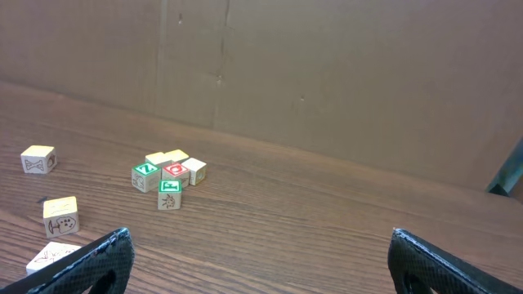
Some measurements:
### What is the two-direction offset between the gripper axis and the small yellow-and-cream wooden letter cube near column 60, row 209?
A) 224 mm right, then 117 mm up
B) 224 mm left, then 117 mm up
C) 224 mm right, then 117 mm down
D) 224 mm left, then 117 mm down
D) 224 mm left, then 117 mm down

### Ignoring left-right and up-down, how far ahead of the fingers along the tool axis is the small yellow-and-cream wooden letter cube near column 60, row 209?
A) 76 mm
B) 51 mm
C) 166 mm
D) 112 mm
C) 166 mm

